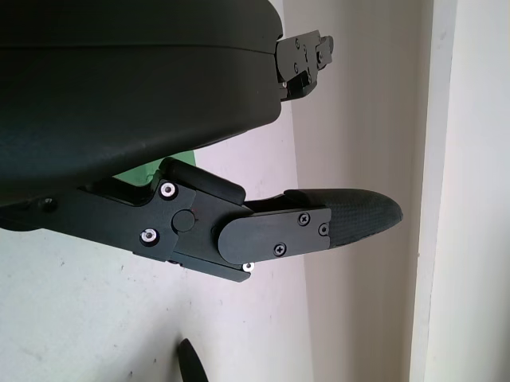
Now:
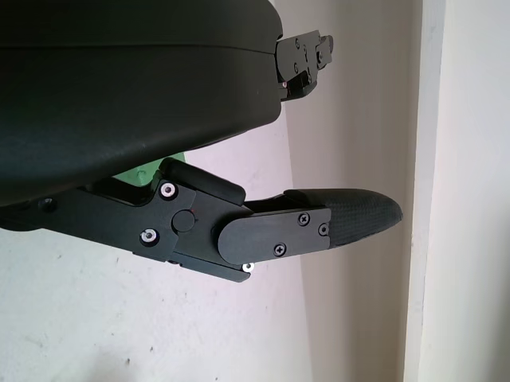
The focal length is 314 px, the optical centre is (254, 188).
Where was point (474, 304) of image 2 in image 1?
[482, 316]
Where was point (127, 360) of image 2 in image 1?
[130, 372]
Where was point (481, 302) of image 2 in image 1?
[489, 314]
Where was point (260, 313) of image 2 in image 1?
[264, 323]
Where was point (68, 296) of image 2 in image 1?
[70, 305]
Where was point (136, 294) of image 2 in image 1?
[140, 304]
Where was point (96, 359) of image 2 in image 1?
[97, 372]
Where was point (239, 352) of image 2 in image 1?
[243, 364]
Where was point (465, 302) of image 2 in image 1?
[473, 314]
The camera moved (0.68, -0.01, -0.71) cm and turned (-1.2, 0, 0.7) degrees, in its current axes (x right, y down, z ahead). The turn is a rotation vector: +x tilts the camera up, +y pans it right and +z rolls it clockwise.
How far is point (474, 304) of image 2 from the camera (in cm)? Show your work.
In image 1: (482, 316)
Lens distortion: small
Corrected for the turn = (482, 316) rotated by (1.2, 0, -0.7) degrees = (482, 306)
Parallax in x = 482 - 474 = 8 px, too small to triangulate
Depth ≈ 51.6 cm
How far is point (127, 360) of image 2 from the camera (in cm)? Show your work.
In image 1: (130, 372)
Lens distortion: small
Corrected for the turn = (130, 372) rotated by (1.2, 0, -0.7) degrees = (134, 365)
Parallax in x = 134 - 127 = 7 px, too small to triangulate
Depth ≈ 21.1 cm
